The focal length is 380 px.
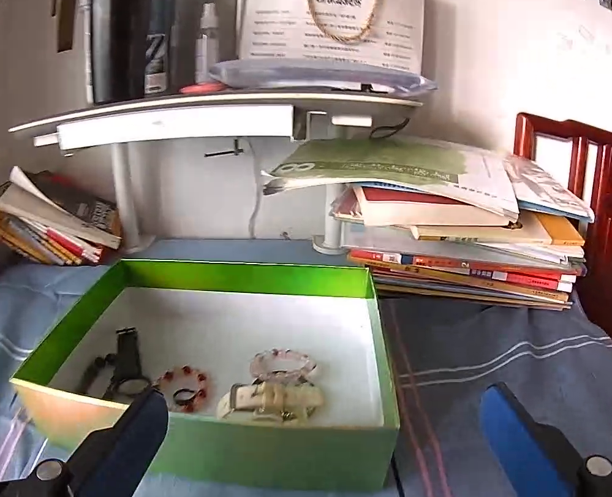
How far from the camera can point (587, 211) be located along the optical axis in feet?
1.113

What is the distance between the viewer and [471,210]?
37.3 cm

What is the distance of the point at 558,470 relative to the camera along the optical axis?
0.056 metres

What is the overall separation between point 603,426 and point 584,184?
0.550 metres

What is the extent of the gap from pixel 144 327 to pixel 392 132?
0.417 m

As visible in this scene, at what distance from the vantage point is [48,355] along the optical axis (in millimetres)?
250

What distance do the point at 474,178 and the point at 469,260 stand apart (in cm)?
9.4

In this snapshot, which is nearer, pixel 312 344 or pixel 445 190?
pixel 445 190

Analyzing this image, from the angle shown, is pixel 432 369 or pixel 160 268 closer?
pixel 432 369

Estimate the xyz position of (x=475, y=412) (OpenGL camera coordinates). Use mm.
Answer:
(143, -137, -275)

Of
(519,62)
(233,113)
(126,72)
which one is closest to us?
(233,113)

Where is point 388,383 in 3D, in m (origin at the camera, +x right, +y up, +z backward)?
(0.053, -0.087, -0.228)

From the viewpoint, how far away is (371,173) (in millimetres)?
361

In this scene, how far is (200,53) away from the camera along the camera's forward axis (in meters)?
0.429

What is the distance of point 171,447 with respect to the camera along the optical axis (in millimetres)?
207

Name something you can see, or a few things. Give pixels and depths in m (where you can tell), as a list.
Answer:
- cream watch (271, 401): 0.224 m
- black watch (126, 364): 0.279 m
- pink bracelet (283, 364)
- red bead bracelet (185, 381)

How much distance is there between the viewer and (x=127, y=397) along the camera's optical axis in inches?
11.13

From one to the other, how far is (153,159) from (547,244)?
61.7cm
